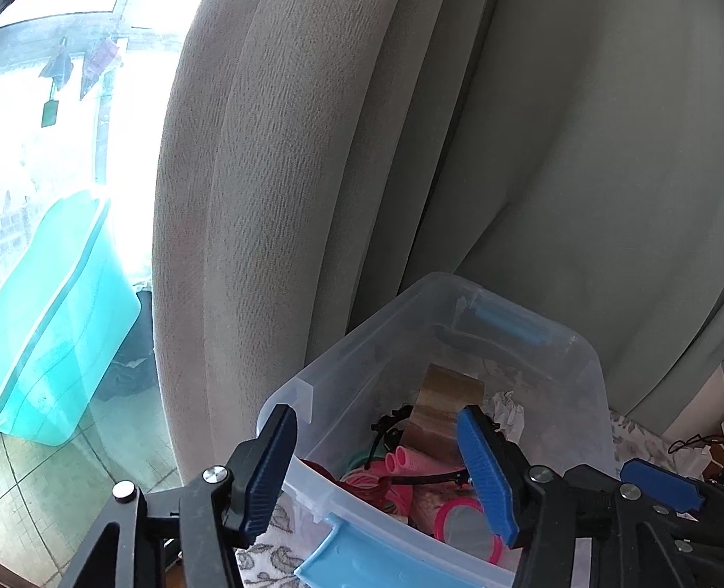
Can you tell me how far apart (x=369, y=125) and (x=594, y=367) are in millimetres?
294

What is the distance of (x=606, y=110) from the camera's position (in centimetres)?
26.9

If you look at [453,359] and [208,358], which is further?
[453,359]

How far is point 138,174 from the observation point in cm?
75.8

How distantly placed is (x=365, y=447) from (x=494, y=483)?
23.2 cm

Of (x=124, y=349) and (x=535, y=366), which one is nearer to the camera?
(x=535, y=366)

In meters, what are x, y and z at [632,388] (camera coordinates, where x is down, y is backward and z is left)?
(0.144, -0.385, -0.448)

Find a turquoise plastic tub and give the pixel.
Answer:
(41, 322)

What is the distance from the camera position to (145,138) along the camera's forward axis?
73.8 cm

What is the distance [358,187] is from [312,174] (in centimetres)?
7.0

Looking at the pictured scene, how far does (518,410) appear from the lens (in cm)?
31.7

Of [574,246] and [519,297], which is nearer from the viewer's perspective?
[574,246]

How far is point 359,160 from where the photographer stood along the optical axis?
0.199 metres

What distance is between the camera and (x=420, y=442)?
257 mm

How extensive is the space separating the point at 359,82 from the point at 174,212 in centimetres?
10.9

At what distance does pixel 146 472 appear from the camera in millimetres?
656

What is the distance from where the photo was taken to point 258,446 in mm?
86

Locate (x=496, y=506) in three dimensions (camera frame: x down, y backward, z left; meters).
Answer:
(0.056, -0.068, -0.036)
